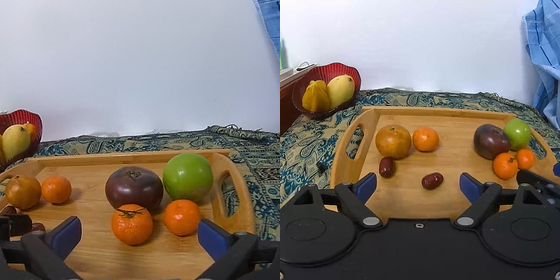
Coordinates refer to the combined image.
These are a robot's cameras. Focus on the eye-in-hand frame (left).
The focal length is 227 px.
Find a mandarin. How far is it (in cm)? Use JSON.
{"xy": [132, 224], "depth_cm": 20.2}
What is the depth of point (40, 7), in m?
0.54
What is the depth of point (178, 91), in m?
0.61
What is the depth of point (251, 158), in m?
0.37
